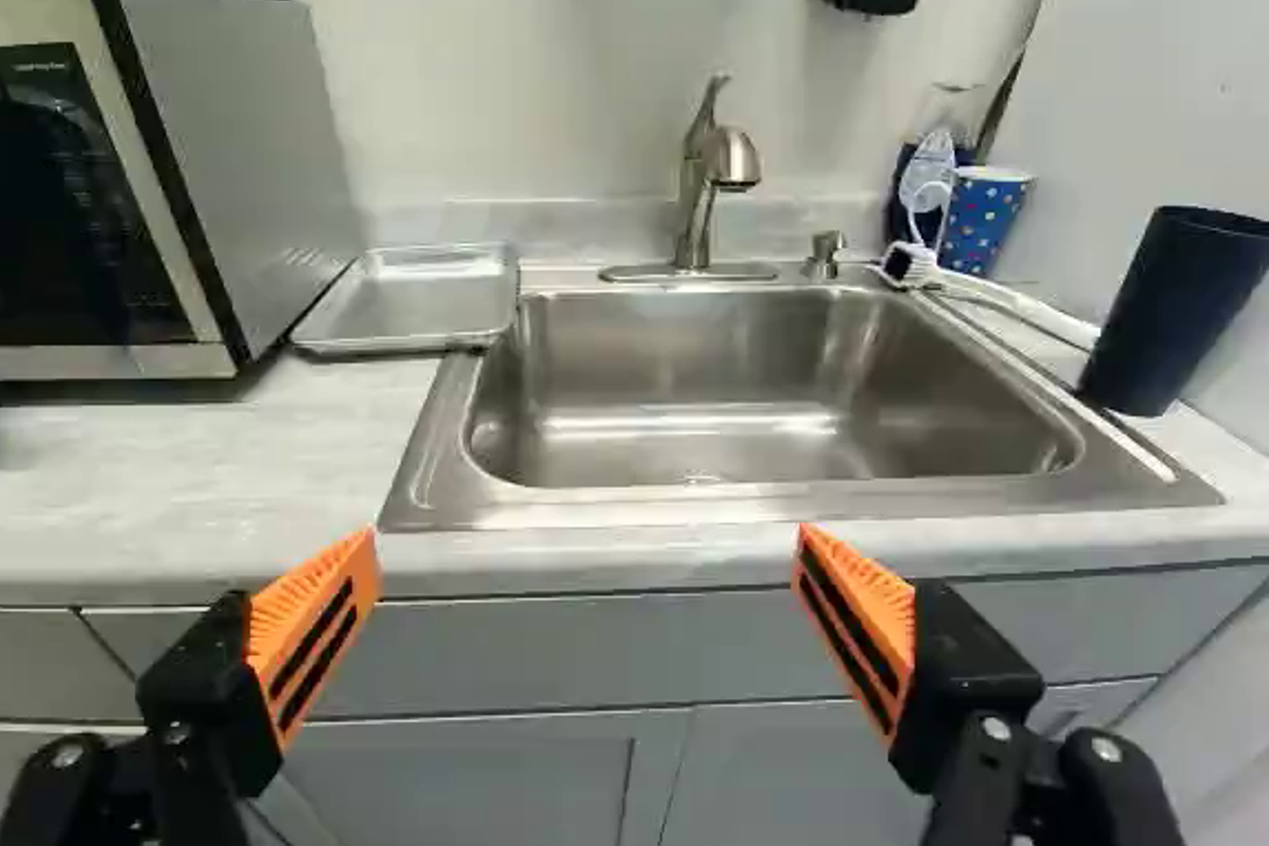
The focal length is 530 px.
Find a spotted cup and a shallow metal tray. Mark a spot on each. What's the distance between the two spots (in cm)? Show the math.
Spotted cup: at (984, 224), depth ≈ 67.1 cm
Shallow metal tray: at (413, 300), depth ≈ 68.0 cm
Offset in the image plane ≈ 73.9 cm
Depth offset = 68.0 - 67.1 = 0.9 cm
Total distance = sqrt(offset in the image plane^2 + depth offset^2) = sqrt(73.9^2 + 0.9^2) = 73.9 cm
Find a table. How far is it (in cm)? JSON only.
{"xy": [162, 463], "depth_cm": 42.6}
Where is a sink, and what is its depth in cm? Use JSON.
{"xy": [780, 386], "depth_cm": 79.9}
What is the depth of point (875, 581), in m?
0.142
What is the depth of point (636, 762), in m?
0.522
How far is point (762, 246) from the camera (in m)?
0.833
